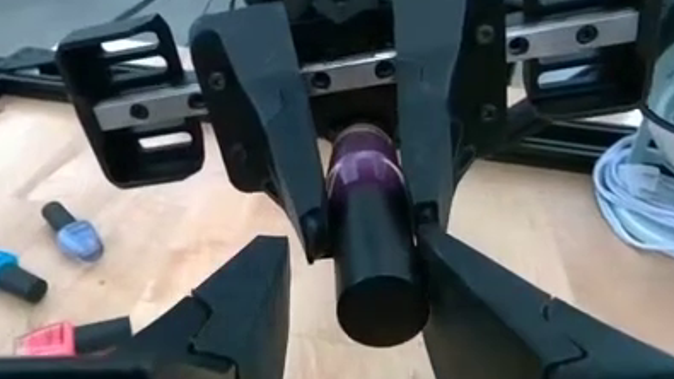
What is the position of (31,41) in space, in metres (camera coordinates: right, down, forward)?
(-1.563, -0.753, 2.668)

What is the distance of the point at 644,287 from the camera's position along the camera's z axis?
40.2cm

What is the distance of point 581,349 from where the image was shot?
0.212 ft

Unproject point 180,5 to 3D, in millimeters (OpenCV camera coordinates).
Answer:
(-964, -1126, 3262)

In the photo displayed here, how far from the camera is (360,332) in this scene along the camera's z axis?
96 mm

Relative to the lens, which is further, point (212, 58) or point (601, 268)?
point (601, 268)

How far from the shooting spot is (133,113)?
17.2cm

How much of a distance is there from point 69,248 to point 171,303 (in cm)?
8.3

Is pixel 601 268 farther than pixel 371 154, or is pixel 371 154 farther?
pixel 601 268

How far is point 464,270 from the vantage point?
0.087 m

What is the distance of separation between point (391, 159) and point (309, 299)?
0.813ft

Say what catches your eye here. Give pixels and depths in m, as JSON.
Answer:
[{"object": "purple nail polish bottle", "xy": [357, 164], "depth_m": 0.124}, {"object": "dark cap", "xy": [374, 272], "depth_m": 0.092}]

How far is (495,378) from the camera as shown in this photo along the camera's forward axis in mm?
75

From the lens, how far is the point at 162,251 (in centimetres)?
38.3

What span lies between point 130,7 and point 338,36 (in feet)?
11.291

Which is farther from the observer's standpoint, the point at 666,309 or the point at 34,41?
the point at 34,41

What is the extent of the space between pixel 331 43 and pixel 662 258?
36.8 cm

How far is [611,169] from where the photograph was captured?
0.478 m
